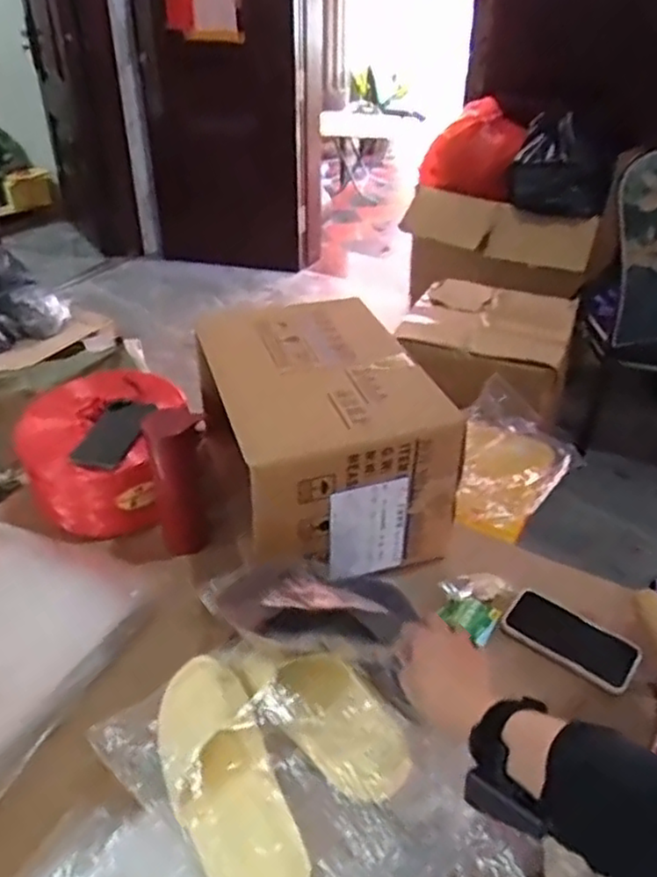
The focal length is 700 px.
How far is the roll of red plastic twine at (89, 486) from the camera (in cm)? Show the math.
Edge pixels: (28, 405), (186, 405)
Actual size ~ 25.1 cm
Size in the image = 186 - 28 = 158 px
Depth = focal length * actual size / size in the image = 700 * 25.1 / 158 = 111.2 cm
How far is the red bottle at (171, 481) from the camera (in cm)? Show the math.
Edge pixels: (172, 408), (178, 556)
Actual size ~ 20.7 cm
Size in the image = sqrt((178 - 172)**2 + (556 - 408)**2) = 148 px
Depth = focal length * actual size / size in the image = 700 * 20.7 / 148 = 97.9 cm
